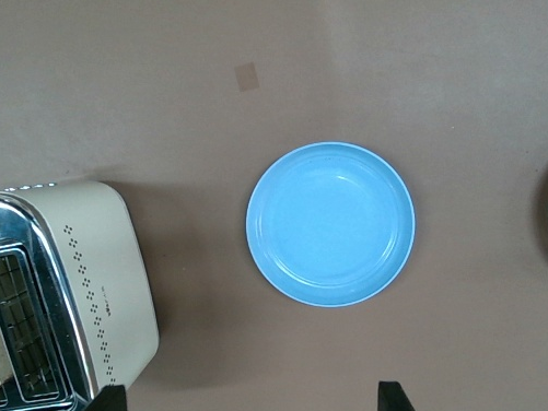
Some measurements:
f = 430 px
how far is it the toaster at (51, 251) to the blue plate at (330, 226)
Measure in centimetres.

30.0 centimetres

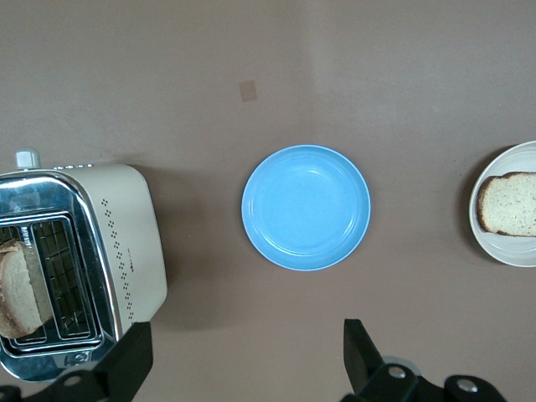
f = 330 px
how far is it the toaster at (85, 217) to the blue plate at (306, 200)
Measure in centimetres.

30.6 centimetres

